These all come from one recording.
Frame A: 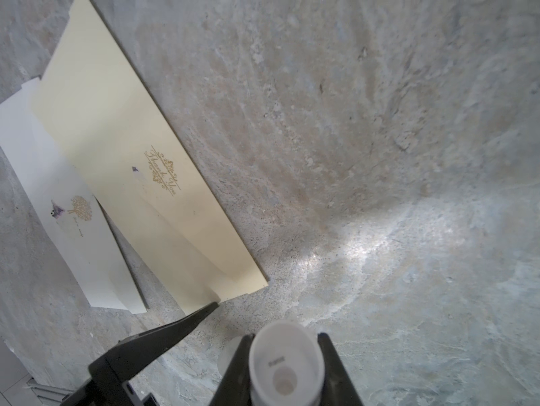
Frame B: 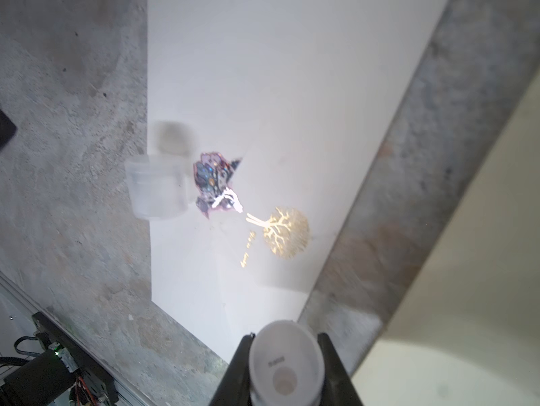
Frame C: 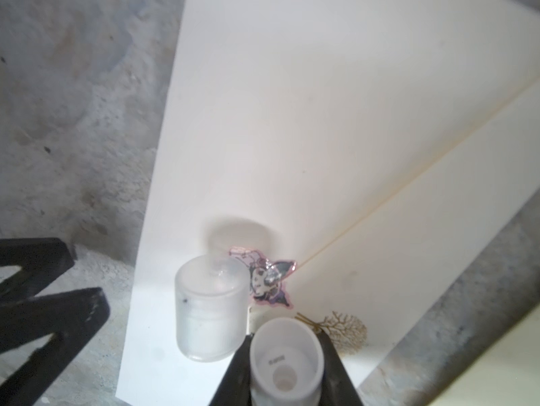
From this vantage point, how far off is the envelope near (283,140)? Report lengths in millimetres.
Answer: Around 76mm.
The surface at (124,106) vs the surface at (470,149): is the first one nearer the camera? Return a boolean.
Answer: False
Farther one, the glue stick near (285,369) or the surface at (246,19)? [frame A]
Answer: The surface at (246,19).
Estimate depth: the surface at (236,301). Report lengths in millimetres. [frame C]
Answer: Around 77mm.
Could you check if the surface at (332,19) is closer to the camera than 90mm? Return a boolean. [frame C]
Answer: True
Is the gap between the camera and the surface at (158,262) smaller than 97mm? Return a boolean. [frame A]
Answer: False
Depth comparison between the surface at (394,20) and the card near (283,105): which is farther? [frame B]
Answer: The card near (283,105).
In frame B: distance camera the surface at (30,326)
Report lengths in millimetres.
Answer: Around 439mm.
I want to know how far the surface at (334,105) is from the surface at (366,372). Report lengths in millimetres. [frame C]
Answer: Around 101mm.
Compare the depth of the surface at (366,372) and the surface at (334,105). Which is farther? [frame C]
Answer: The surface at (366,372).
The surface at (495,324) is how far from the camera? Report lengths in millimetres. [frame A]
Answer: Around 119mm.
